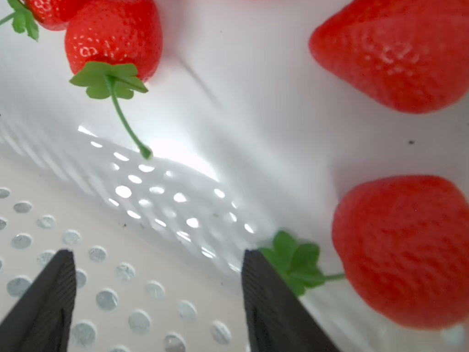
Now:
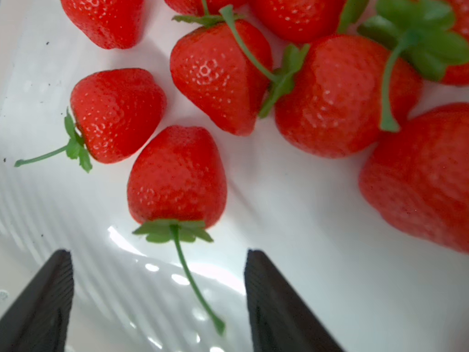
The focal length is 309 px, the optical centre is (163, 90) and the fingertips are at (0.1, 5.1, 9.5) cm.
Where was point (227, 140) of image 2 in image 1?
[166, 1]
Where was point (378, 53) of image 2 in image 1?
out of view
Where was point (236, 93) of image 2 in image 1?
out of view
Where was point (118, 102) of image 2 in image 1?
out of view
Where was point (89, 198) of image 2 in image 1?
[38, 77]
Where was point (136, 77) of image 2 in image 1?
out of view
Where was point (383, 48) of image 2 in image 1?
out of view
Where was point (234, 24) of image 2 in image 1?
out of view
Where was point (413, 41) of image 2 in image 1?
out of view
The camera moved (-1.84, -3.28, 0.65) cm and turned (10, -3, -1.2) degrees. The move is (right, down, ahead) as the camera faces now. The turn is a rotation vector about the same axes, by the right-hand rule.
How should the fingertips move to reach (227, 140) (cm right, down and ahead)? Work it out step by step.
In image 1: (166, 1)
Lens distortion: small, but non-square pixels can throw off triangulation
Depth ≈ 14.1 cm
Right of the camera ≈ 2.9 cm
Down from the camera ≈ 2.1 cm
Offset = (right, down, depth) - fingertips = (2.9, 2.1, 14.1) - (0.1, 5.1, 9.5) = (2.8, -3.0, 4.6) cm
Would the fingertips close on that exact spot? no
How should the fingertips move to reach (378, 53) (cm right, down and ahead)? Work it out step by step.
In image 1: out of view, so can't triangulate
Depth ≈ 9.4 cm
Right of the camera = (x - centre x) · depth / focal length = (378 - 163) · 9.4 / 309 = 6.5 cm
Down from the camera = (y - centre y) · depth / focal length = (53 - 90) · 9.4 / 309 = -1.1 cm
Offset = (right, down, depth) - fingertips = (6.5, -1.1, 9.4) - (0.1, 5.1, 9.5) = (6.4, -6.2, -0.1) cm
Would the fingertips close on that exact spot? no
